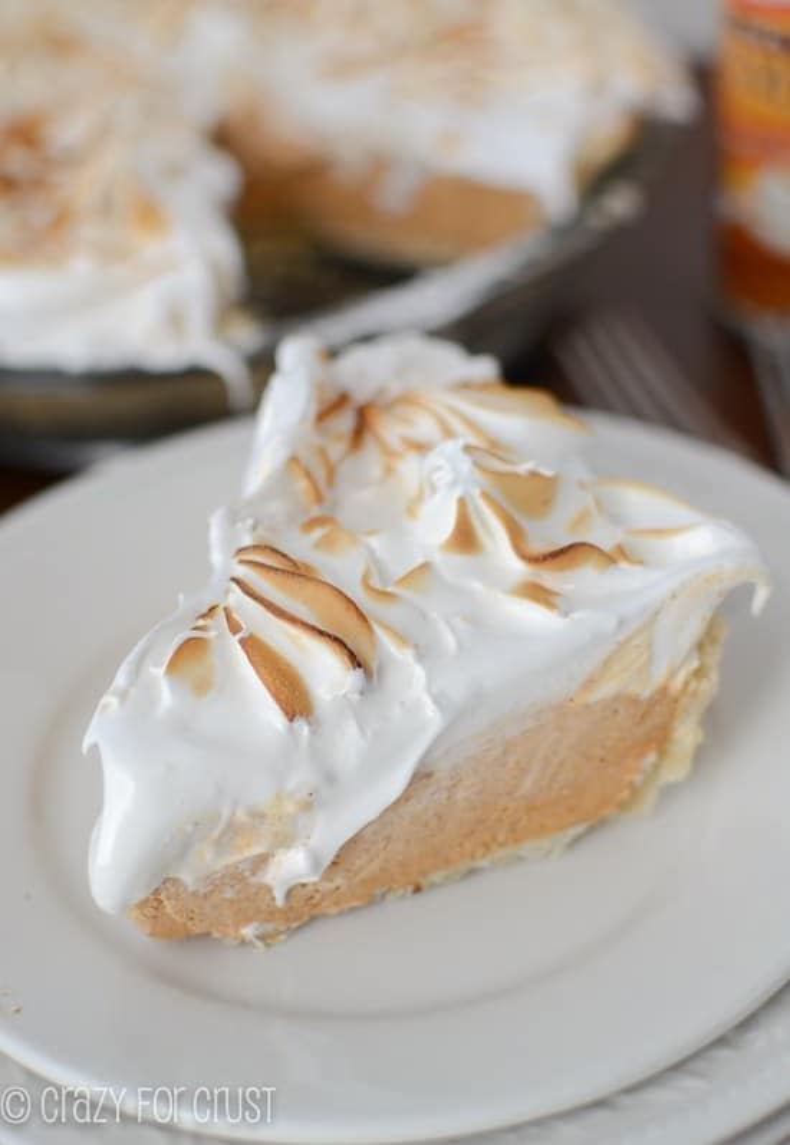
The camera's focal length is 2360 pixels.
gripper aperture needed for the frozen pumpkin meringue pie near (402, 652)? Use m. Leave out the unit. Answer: 0.100
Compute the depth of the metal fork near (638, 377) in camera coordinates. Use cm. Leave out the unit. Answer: 50.5
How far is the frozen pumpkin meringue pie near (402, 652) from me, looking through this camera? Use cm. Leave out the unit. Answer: 33.3
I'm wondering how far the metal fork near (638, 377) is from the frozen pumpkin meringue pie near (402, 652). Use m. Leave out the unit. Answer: 0.187
